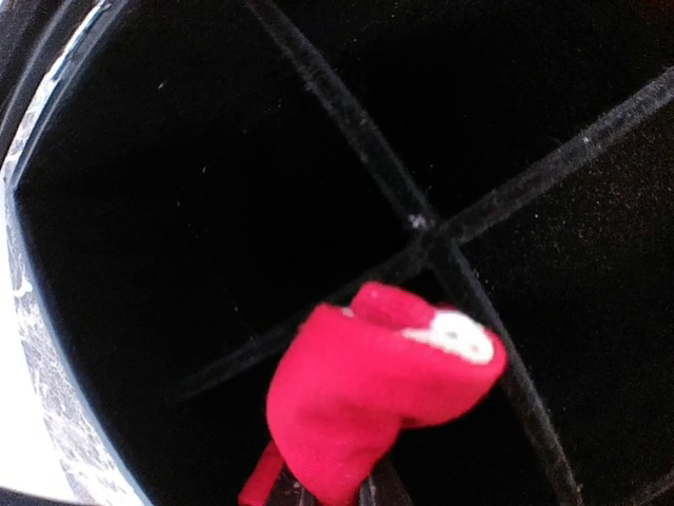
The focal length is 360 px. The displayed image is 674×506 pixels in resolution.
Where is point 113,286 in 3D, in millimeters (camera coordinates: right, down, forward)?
(-64, 9, 95)

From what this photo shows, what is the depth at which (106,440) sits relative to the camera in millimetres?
71

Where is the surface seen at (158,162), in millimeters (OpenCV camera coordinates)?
(-60, -32, 115)

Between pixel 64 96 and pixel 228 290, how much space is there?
0.307ft

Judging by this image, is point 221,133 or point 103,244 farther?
point 221,133

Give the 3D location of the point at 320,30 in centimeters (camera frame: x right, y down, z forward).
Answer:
(-0.2, -7.1, 9.9)

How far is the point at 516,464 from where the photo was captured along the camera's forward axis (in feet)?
0.329

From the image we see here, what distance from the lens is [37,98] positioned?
66 millimetres

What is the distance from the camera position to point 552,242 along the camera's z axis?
9.6cm

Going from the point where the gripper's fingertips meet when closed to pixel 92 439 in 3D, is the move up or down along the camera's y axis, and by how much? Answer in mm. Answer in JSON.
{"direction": "down", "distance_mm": 85}

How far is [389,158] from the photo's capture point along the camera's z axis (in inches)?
2.45

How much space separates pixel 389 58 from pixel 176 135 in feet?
0.247

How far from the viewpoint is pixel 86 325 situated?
0.081m

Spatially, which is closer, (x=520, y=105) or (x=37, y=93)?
(x=37, y=93)

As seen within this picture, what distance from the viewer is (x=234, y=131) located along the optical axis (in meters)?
0.124

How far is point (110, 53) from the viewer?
6.4cm

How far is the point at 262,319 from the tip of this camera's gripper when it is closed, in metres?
0.059

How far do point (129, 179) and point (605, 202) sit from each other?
157 millimetres

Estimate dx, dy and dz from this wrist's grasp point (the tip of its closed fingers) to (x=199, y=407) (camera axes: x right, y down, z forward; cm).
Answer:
(-4.0, -0.9, 0.3)

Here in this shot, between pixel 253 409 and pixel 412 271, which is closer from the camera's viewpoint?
pixel 412 271

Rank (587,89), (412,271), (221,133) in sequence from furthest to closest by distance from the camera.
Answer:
(221,133), (587,89), (412,271)

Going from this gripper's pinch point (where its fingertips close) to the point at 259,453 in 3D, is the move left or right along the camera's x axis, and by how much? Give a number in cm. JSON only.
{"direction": "left", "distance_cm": 2.4}

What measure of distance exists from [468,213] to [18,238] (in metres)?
0.116

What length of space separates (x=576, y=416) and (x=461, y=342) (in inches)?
3.51

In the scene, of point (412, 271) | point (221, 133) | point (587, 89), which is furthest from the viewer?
point (221, 133)

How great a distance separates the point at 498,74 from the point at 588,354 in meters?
0.094

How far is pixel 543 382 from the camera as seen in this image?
9.9cm
